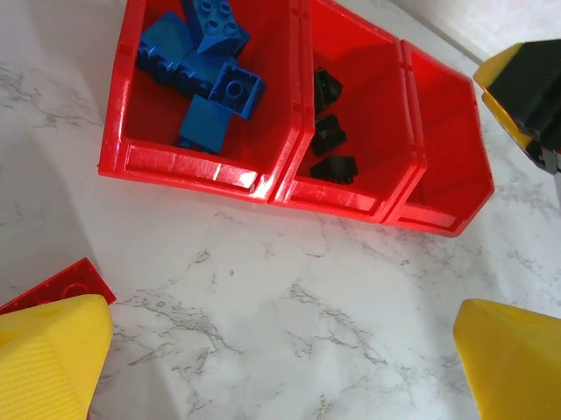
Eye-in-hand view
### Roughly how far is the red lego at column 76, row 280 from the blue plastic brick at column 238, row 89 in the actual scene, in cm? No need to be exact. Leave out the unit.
17

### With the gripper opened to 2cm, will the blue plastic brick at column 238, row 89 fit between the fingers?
nope

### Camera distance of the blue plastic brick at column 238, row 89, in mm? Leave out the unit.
263

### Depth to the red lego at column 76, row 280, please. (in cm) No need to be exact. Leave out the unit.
20

